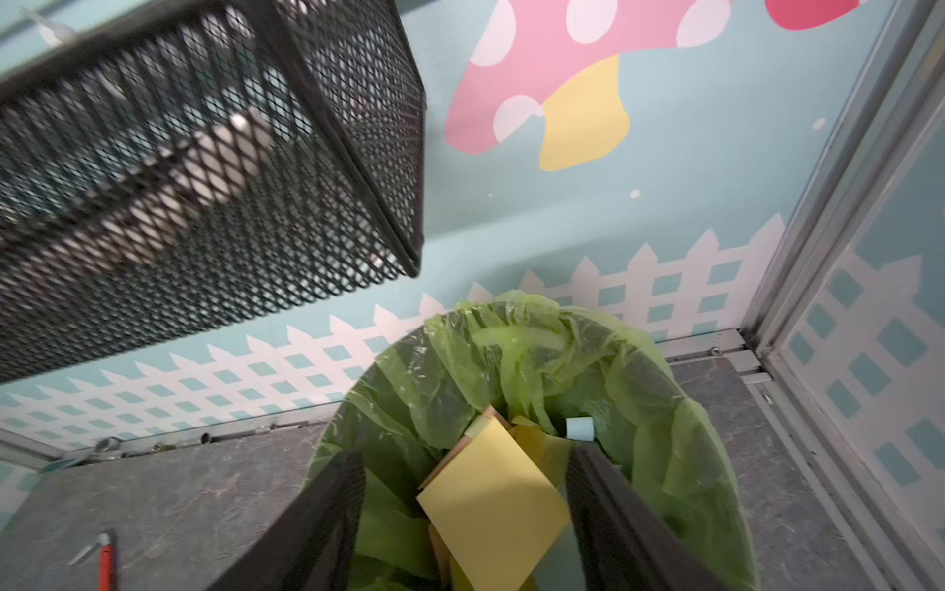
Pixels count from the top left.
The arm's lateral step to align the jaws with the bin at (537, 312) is 43 mm to the right.
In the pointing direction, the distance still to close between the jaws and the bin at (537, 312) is 115 mm.
